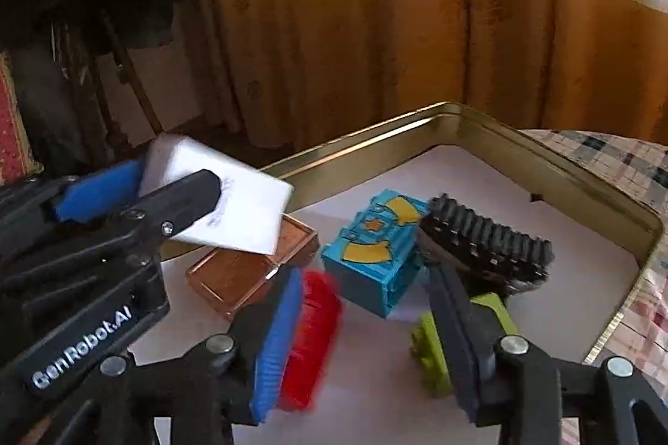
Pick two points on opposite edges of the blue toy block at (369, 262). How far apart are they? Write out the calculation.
True span ≈ 6.9 cm
Edges: (345, 297), (415, 198)
Span in pixels = √((415 − 345)² + (297 − 198)²) = 121 px
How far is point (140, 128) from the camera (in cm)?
133.8
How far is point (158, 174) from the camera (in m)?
0.127
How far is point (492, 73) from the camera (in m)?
0.676
